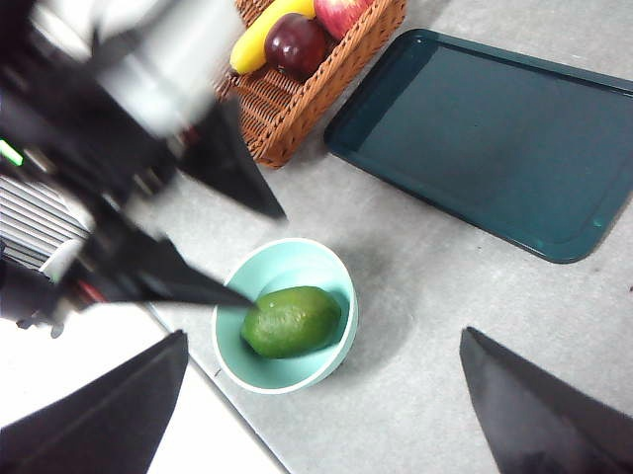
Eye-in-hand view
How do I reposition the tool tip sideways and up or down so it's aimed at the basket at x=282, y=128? left: 39 millimetres and up: 15 millimetres
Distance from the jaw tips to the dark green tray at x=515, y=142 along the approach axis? 276 millimetres
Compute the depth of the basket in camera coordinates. 412 millimetres
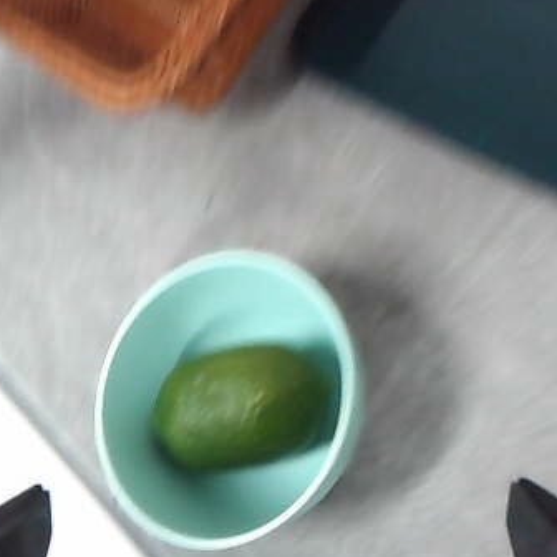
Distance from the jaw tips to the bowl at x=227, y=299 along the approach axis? 219 millimetres
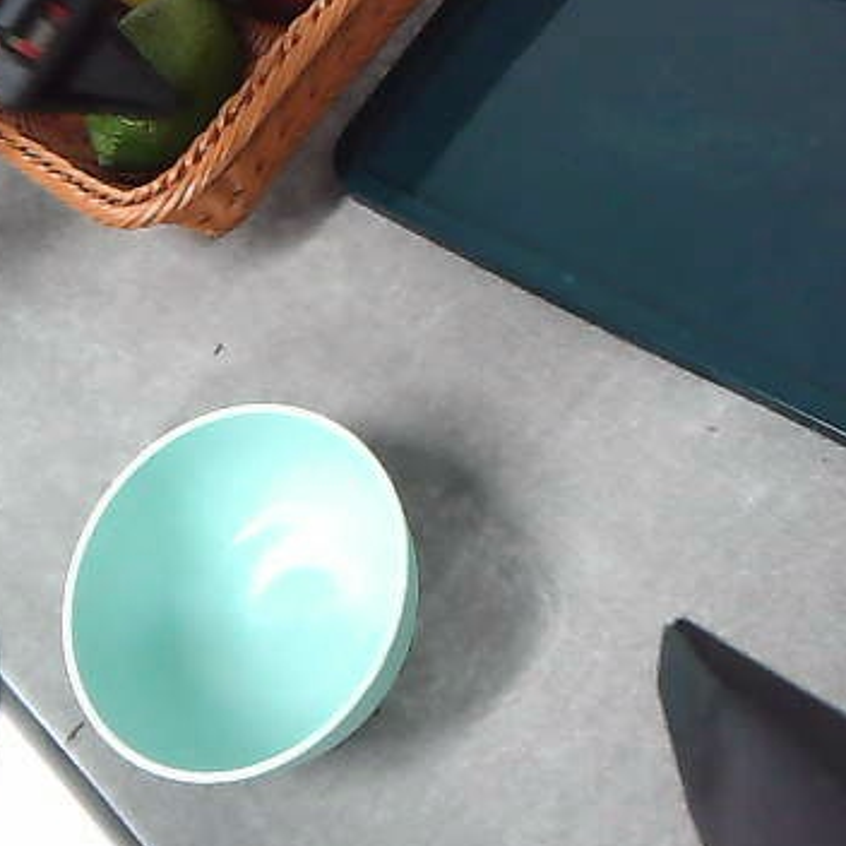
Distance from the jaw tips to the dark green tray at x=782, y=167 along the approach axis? 280 millimetres
